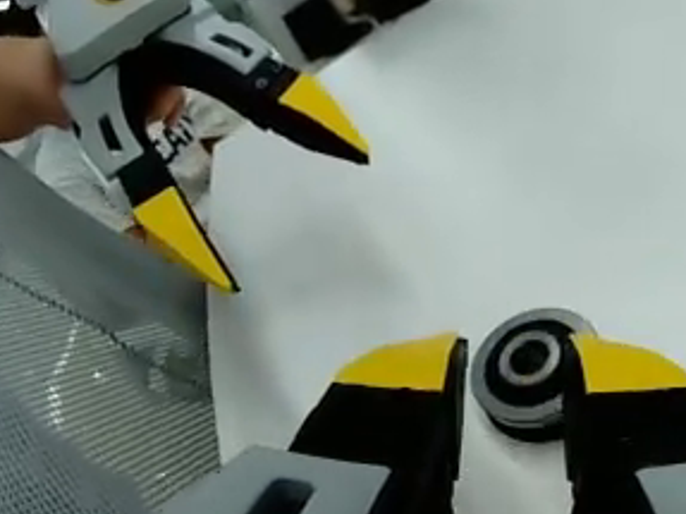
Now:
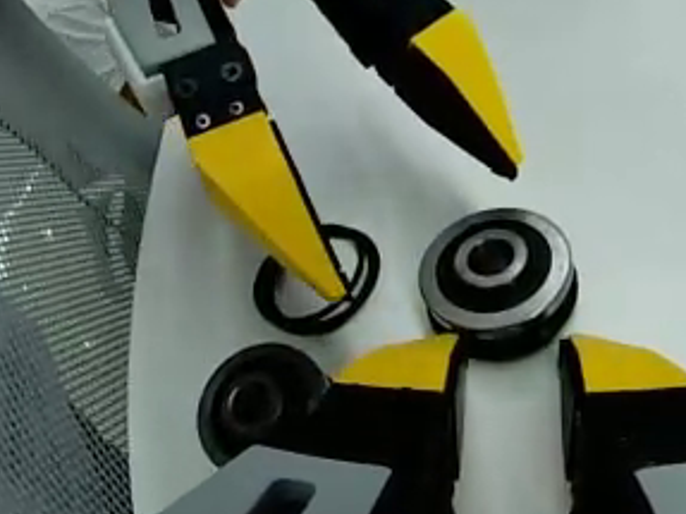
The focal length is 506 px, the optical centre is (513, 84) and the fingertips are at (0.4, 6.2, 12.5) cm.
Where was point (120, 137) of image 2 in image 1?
[156, 287]
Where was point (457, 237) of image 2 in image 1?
[499, 342]
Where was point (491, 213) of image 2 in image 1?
[525, 316]
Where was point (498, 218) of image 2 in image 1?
[532, 320]
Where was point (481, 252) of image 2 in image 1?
[521, 354]
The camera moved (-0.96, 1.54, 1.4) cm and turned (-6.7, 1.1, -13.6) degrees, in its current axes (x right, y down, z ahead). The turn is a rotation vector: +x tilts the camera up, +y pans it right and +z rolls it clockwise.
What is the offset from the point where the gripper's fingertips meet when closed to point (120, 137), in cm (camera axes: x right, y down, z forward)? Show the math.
Match in image 1: (156, 287)
Lens distortion: too large to triangulate
Depth: about 23.4 cm
Right of the camera: about -23.4 cm
Down from the camera: about 3.2 cm
From the fingertips = (right, down, depth) - fingertips = (-23.4, 3.2, 23.4) - (0.4, 6.2, 12.5) = (-23.8, -3.0, 10.9) cm
Between the fingers? no
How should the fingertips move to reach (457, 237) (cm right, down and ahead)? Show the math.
Match in image 1: (499, 342)
Lens distortion: too large to triangulate
Depth: about 13.8 cm
Right of the camera = (x - centre x) * depth / focal length = (457 - 513) * 13.8 / 506 = -1.5 cm
Down from the camera = (y - centre y) * depth / focal length = (237 - 84) * 13.8 / 506 = 4.2 cm
From the fingertips = (right, down, depth) - fingertips = (-1.5, 4.2, 13.8) - (0.4, 6.2, 12.5) = (-1.9, -2.0, 1.3) cm
Between the fingers? no
